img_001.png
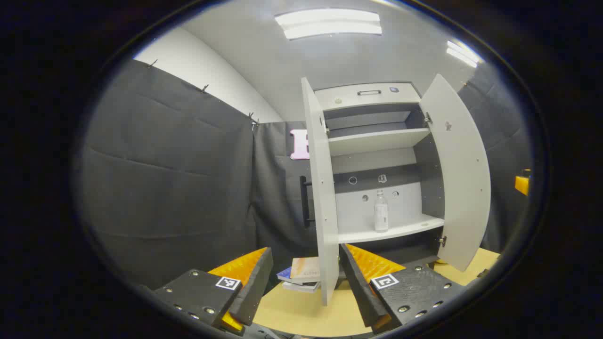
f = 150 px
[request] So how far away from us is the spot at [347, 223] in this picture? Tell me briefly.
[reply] Estimated at 794 millimetres.
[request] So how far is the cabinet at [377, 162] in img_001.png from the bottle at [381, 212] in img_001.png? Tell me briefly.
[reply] Around 369 millimetres.
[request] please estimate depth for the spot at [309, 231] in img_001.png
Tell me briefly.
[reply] The camera is 1104 millimetres from the spot at [309, 231] in img_001.png.
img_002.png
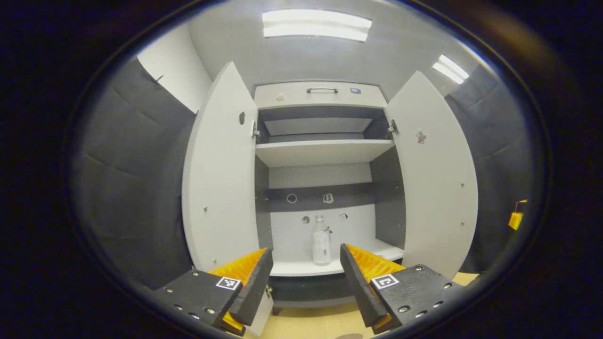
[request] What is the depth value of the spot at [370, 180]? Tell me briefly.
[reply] Approximately 706 millimetres.
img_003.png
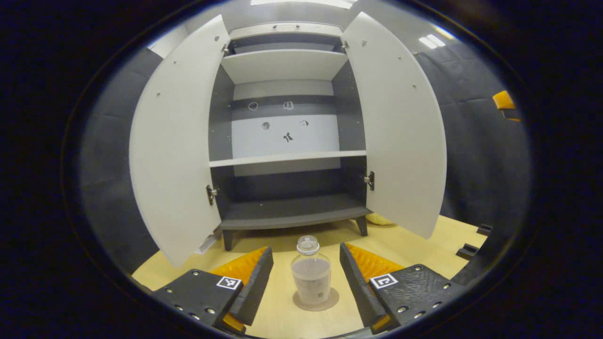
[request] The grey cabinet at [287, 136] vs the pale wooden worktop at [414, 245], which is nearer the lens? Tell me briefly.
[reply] Should be the pale wooden worktop.
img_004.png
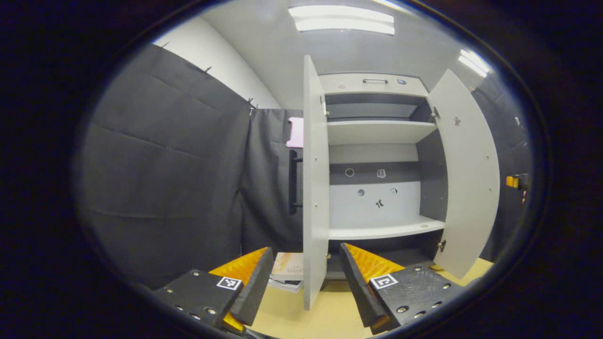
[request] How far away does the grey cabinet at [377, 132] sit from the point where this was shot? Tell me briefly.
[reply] The grey cabinet at [377, 132] sits about 555 millimetres away.
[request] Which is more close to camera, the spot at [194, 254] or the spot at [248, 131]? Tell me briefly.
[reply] The spot at [194, 254] is closer to the camera.
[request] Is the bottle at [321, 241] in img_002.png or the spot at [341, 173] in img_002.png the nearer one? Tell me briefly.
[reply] The bottle at [321, 241] in img_002.png, it seems.
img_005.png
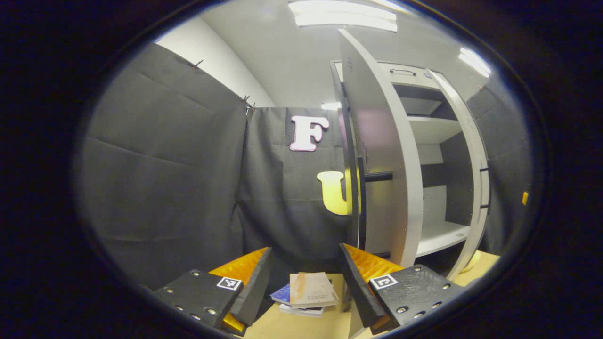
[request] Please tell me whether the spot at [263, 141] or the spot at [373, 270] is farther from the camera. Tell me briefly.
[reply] The spot at [263, 141].
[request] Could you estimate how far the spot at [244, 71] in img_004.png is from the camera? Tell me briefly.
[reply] It's about 1670 millimetres away.
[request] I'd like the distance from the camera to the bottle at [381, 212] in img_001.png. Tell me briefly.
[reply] About 557 millimetres.
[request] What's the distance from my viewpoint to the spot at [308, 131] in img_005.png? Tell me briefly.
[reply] Roughly 1122 millimetres.
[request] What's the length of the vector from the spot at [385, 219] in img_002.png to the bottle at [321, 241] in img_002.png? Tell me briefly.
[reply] Roughly 308 millimetres in a straight line.
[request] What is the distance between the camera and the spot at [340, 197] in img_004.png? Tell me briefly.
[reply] I'd say 714 millimetres.
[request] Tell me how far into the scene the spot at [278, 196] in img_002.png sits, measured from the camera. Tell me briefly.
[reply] I'd estimate 693 millimetres.
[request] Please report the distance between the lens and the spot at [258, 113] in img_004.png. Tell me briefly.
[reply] Looks like 1300 millimetres.
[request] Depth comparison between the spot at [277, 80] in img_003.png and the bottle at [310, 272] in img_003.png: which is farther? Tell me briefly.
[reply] Farther: the spot at [277, 80] in img_003.png
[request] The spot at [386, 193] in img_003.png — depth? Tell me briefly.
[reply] 347 millimetres from the camera.
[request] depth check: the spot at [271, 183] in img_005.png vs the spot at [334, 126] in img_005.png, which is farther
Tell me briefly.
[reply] The spot at [334, 126] in img_005.png is farther.
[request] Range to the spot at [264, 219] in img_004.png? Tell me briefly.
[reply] Close to 1042 millimetres.
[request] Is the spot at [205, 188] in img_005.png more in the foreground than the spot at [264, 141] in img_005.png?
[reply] yes
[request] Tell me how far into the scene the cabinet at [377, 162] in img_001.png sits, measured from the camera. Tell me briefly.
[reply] 801 millimetres from the camera.
